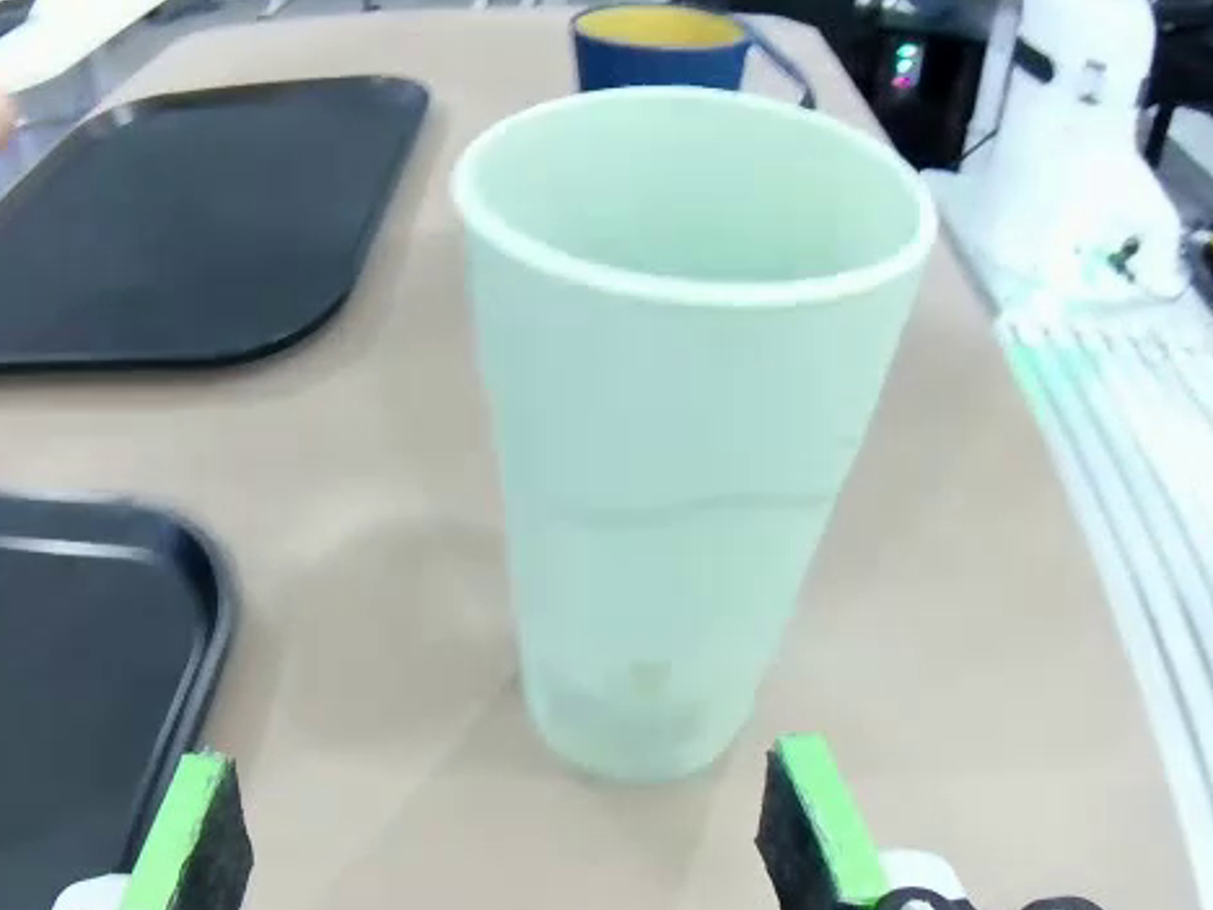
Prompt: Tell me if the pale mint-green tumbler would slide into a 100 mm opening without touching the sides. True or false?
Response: true

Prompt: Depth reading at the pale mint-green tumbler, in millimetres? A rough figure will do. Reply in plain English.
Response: 211 mm or so.

